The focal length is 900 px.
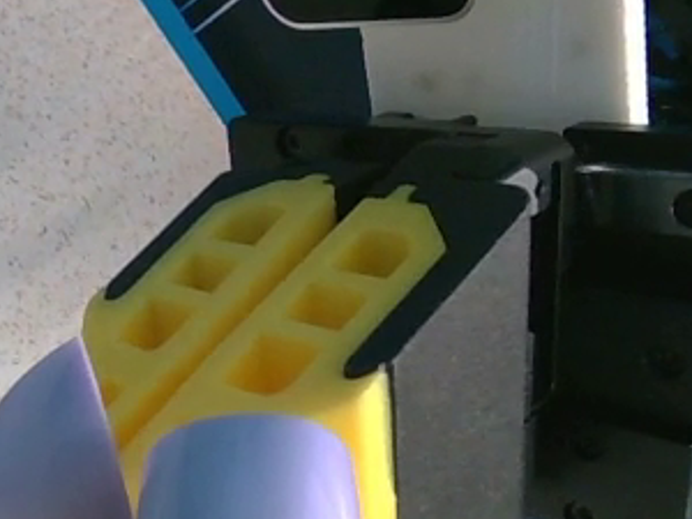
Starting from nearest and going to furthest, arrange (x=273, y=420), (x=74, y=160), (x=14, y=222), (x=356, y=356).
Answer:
(x=273, y=420), (x=356, y=356), (x=14, y=222), (x=74, y=160)

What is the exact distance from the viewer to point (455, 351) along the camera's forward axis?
0.116 meters

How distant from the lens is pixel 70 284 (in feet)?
1.314

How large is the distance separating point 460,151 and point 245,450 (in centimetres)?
7.8

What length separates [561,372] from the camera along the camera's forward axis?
0.504 ft

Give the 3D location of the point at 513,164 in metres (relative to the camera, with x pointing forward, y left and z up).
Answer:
(0.133, -0.023, 0.013)

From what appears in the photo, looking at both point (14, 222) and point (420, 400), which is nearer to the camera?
point (420, 400)

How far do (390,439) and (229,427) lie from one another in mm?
37

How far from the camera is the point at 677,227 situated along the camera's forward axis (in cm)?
14.3

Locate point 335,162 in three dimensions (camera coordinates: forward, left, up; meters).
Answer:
(0.156, 0.002, 0.016)

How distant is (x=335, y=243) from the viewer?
131mm

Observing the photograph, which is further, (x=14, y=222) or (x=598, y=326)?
(x=14, y=222)

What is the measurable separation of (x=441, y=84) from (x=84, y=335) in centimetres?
7.8

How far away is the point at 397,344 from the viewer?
10.8 cm

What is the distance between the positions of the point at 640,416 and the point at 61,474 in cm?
9.4

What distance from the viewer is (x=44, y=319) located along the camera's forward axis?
0.373 meters

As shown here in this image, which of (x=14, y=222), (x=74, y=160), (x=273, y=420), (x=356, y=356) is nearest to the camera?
(x=273, y=420)

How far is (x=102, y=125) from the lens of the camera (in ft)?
1.619

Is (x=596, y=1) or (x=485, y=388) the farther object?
(x=596, y=1)

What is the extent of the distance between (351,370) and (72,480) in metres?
0.035

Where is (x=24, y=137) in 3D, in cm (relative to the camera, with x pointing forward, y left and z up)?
(42.7, 15.5, 5.9)

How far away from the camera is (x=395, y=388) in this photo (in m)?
0.107

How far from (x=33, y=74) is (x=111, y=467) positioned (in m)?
0.402
